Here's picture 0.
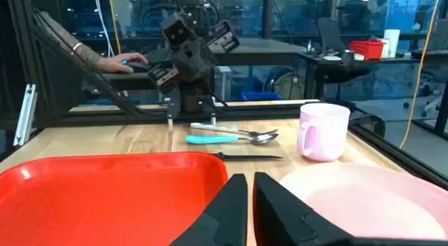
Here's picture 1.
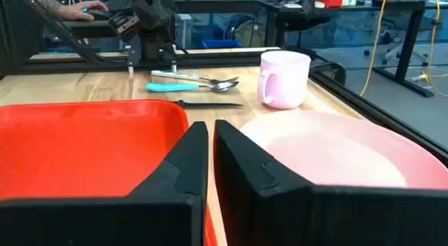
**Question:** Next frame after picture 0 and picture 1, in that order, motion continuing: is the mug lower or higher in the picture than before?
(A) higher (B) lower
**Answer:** (A) higher

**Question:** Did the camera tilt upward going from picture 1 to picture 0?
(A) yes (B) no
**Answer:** (A) yes

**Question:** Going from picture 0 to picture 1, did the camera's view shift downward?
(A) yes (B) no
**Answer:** (A) yes

